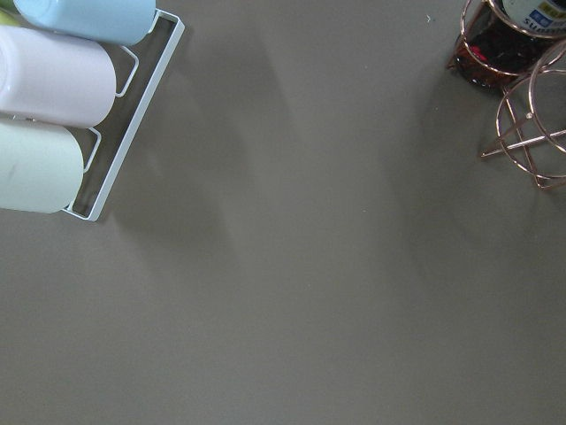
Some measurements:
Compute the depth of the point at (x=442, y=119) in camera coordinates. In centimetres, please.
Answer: 38.6 cm.
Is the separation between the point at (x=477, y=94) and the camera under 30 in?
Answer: Yep.
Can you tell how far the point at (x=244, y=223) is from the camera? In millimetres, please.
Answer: 404 mm.
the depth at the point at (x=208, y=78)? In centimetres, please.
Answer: 42.5 cm.
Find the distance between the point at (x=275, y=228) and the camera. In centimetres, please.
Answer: 39.8 cm.
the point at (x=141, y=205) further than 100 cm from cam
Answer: Nope.
